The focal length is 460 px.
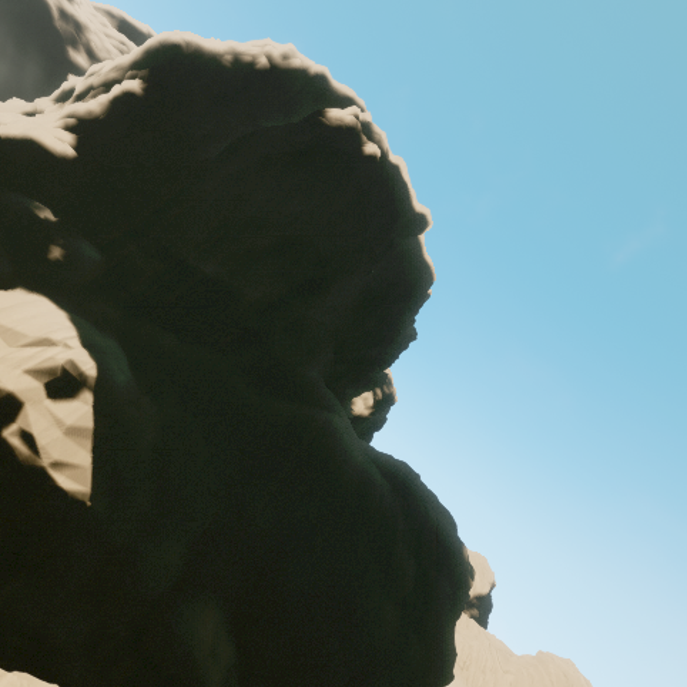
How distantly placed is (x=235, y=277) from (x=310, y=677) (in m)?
23.6

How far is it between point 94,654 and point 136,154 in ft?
82.7

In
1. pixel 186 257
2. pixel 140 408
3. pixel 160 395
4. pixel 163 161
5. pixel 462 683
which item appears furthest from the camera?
pixel 462 683

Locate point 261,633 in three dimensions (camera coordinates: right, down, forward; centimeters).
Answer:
(-435, 1501, 2532)

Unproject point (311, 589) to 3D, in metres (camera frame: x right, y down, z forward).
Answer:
(-1.88, 13.76, 27.24)

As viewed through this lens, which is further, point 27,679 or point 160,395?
point 160,395

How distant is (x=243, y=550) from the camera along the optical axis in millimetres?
27587

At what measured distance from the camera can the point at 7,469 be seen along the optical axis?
16.7m

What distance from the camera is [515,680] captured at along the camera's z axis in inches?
2972

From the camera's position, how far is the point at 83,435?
19092mm

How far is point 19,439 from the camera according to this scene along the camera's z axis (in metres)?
17.0

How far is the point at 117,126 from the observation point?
25.7 meters

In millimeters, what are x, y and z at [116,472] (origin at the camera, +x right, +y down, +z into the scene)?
(-10065, 5598, 20517)

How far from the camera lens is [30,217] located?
21605 mm

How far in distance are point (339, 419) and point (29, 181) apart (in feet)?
79.9

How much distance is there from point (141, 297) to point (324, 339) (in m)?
13.8

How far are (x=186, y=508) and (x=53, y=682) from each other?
25.9 feet

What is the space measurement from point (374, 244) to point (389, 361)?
13.3 m

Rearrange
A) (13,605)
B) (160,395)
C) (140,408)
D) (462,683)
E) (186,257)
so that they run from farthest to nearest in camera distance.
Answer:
(462,683)
(186,257)
(160,395)
(140,408)
(13,605)

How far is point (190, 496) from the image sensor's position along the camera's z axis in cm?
2481

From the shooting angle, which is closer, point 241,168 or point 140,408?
point 140,408

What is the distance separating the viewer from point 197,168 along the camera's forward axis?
2826cm

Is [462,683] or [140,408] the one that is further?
[462,683]
